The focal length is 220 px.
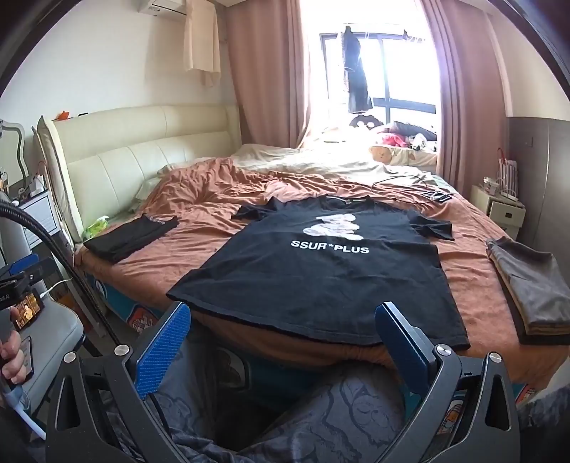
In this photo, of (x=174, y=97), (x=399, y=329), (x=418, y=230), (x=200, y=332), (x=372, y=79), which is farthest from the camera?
(x=372, y=79)

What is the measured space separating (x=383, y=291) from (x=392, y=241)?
0.197 metres

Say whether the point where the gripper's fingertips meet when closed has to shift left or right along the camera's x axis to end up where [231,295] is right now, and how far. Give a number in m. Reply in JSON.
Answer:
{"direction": "left", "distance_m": 0.090}

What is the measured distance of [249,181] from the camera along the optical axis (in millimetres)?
1173

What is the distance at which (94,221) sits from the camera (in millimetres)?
759

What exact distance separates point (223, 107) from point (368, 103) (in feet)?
4.002

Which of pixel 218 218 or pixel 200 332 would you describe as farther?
pixel 218 218

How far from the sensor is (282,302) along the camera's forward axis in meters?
0.364

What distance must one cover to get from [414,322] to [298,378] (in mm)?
206

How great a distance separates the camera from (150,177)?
3.483 feet

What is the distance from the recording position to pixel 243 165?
135.4cm

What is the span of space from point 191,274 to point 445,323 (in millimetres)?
472

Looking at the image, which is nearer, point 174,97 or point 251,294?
point 251,294

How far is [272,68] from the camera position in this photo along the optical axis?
1.392 m

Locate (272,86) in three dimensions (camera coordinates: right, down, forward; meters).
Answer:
(-0.080, -1.225, 1.484)

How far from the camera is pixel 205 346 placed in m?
0.354

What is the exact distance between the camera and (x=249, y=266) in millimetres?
470

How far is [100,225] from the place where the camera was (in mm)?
743

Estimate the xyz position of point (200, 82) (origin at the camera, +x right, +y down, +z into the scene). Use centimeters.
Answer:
(-61.0, -119.5, 132.0)

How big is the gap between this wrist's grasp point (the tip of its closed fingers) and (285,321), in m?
0.209

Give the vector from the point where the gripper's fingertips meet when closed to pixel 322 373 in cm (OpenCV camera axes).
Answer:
(5.9, 15.8, 16.8)

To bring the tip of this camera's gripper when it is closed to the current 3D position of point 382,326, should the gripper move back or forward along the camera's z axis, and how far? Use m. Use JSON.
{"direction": "back", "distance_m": 0.027}

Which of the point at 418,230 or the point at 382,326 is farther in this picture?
the point at 418,230

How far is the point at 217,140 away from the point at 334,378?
1.736 meters

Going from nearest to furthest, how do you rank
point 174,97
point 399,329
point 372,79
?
point 399,329, point 174,97, point 372,79

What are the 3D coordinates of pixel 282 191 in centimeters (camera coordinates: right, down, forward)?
(-0.1, -22.9, 99.7)

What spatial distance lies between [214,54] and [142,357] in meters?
1.855
